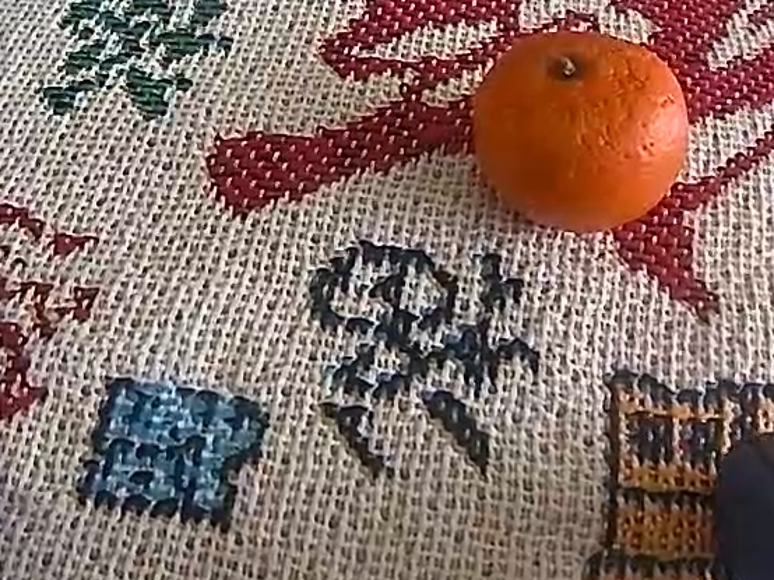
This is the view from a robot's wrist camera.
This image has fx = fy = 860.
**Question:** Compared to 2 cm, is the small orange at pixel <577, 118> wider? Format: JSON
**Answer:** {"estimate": true}

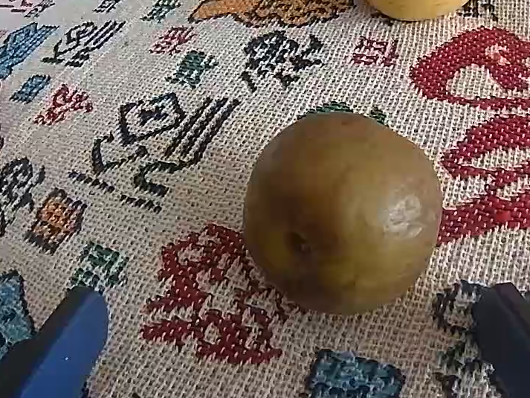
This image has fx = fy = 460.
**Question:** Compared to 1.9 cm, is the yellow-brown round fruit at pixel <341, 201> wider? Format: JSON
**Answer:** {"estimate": true}

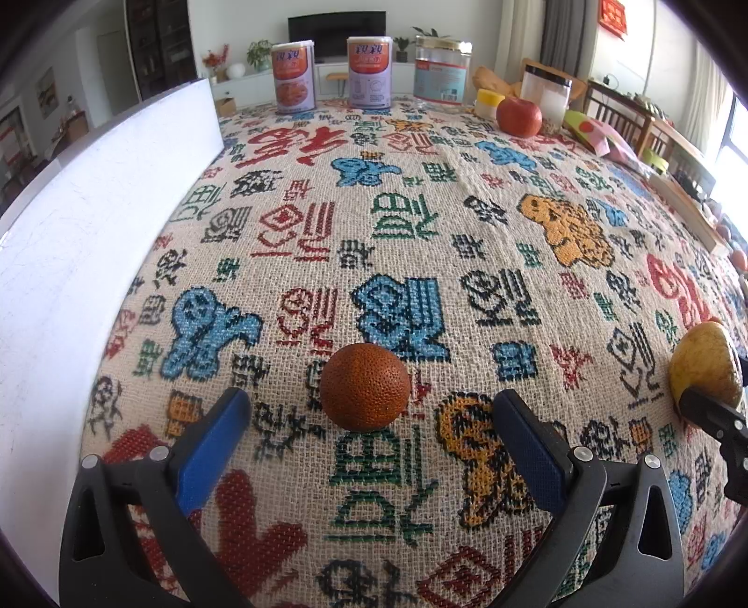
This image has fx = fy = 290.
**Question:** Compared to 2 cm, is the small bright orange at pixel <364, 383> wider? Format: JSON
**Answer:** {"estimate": true}

